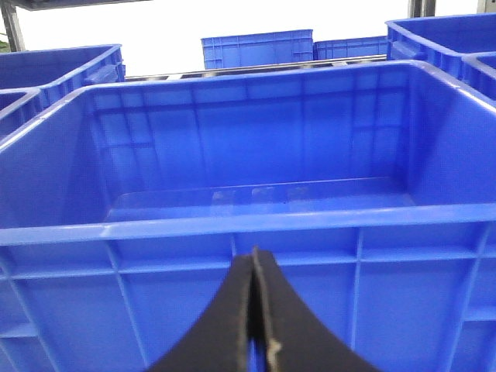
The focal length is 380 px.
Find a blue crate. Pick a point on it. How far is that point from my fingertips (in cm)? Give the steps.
Where the fingertips would meet: pixel (253, 281), depth ≈ 11.7 cm
Blue crate: pixel (271, 48), depth ≈ 139.0 cm
Forward = object depth − fingertip depth = 139.0 − 11.7 = 127.3 cm
Right of the fingertips ≈ 7.5 cm
Down from the fingertips ≈ -50.4 cm
Total distance = √(forward² + right² + down²) = √(127.3² + 7.5² + (-50.4)²) = 137.1 cm
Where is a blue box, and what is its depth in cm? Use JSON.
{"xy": [373, 46], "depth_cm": 163.9}
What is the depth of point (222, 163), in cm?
52.0
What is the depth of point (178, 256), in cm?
20.7
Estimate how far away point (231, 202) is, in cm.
50.5
